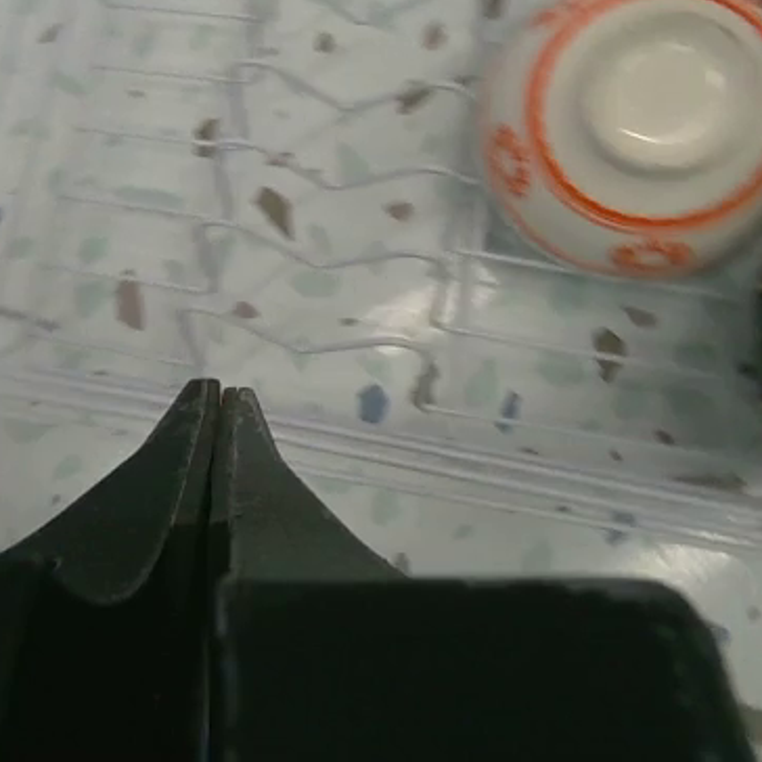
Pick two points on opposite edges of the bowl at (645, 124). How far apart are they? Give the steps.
Real span ≈ 10.0 cm
Edge pixels: (540, 10), (748, 231)
Span in pixels = √((748 − 540)² + (231 − 10)²) = 303 px
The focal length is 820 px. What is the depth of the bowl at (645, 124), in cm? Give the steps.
Distance = focal length × real span ÷ span in pixels = 820 × 10.0 ÷ 303 = 27.1 cm
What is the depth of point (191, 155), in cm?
36.4
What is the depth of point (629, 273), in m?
0.283
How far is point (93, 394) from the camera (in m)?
0.348
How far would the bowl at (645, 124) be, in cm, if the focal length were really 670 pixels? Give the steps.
Distance = focal length × real span ÷ span in pixels = 670 × 10.0 ÷ 303 = 22.1 cm
